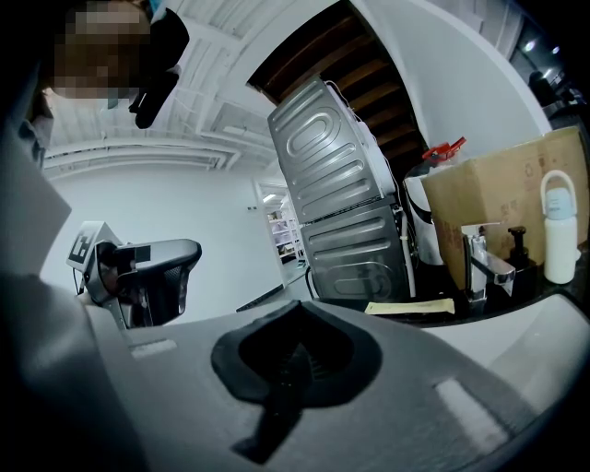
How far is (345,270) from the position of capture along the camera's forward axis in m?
0.693

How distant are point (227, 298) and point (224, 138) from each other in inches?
85.93

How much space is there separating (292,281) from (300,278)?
7.30 inches

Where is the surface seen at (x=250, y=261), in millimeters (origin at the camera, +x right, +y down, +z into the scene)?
(-749, 455, 2126)

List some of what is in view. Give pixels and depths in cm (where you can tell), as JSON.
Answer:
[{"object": "white bottle", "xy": [558, 225]}, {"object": "tap", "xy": [480, 262]}, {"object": "metal appliance", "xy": [350, 202], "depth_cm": 61.2}]

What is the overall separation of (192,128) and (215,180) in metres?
0.846

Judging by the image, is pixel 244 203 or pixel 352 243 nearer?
pixel 352 243

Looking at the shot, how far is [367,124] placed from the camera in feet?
4.474

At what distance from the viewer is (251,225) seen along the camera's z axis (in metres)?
2.277

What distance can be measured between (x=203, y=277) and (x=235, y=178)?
1681 mm

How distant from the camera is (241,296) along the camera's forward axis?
6.184ft

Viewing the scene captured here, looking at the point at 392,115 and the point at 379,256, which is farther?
the point at 392,115

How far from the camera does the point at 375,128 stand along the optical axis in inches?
54.15

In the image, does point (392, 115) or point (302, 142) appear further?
point (392, 115)

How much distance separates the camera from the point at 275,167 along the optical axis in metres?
2.800

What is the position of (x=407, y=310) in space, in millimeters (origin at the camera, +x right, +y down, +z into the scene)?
(278, 197, 273)

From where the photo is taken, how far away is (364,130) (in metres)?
0.606

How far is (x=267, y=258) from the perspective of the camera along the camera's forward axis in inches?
92.99
